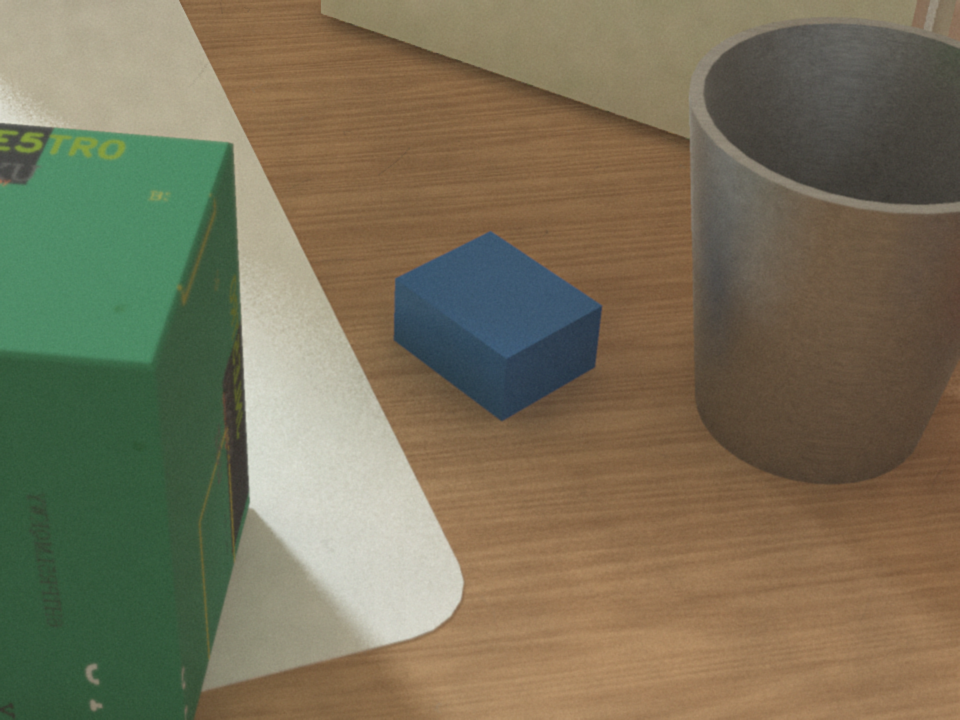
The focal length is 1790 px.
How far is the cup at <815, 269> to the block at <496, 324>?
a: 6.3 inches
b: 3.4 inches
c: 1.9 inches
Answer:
b: 3.4 inches
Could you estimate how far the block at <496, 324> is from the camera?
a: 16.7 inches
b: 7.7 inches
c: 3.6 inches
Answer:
a: 16.7 inches
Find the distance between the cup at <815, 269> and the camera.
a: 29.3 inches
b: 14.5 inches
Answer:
b: 14.5 inches
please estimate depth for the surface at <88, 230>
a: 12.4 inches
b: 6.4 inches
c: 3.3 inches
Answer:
a: 12.4 inches
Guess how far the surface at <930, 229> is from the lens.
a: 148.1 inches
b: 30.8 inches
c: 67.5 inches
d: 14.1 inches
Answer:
d: 14.1 inches
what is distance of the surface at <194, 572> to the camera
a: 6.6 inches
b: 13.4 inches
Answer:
b: 13.4 inches
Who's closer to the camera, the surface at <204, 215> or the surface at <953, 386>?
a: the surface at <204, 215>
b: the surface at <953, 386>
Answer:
a: the surface at <204, 215>
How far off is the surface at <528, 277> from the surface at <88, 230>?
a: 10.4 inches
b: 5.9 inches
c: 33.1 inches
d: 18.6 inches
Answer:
b: 5.9 inches
